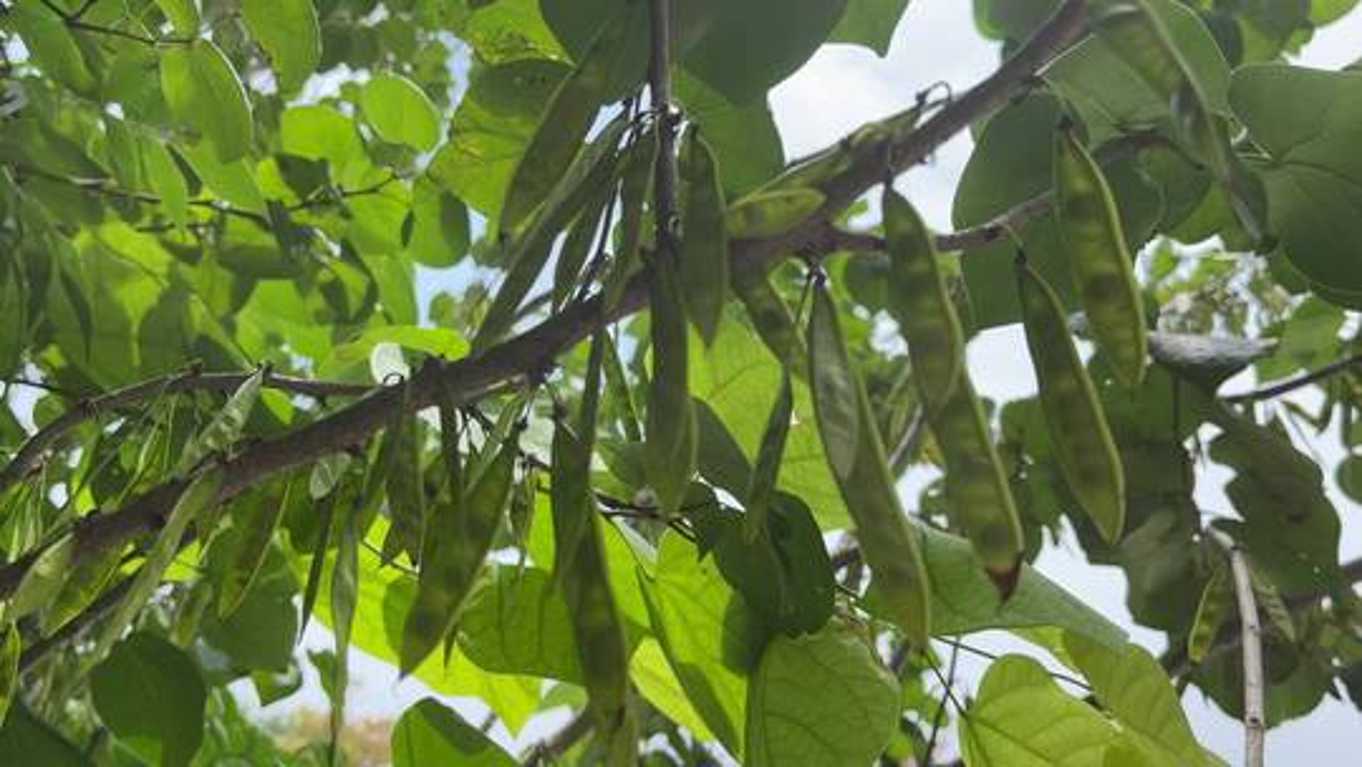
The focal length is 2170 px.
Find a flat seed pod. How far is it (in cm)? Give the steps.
Location: (586, 561)
Edge pixels: (596, 339), (606, 732)
Size in the image = √((606 − 596)² + (732 − 339)²) = 393 px
True size ≈ 9.2 cm
Depth = focal length × true size ÷ size in the image = 2170 × 9.2 ÷ 393 = 50.8 cm
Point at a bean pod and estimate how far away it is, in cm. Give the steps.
Location: (866, 475)
Edge pixels: (815, 286), (921, 647)
Size in the image = √((921 − 815)² + (647 − 286)²) = 376 px
True size ≈ 8.3 cm
Depth = focal length × true size ÷ size in the image = 2170 × 8.3 ÷ 376 = 47.9 cm
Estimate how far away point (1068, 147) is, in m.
0.496
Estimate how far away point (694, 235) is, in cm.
48.1
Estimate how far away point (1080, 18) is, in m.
0.479
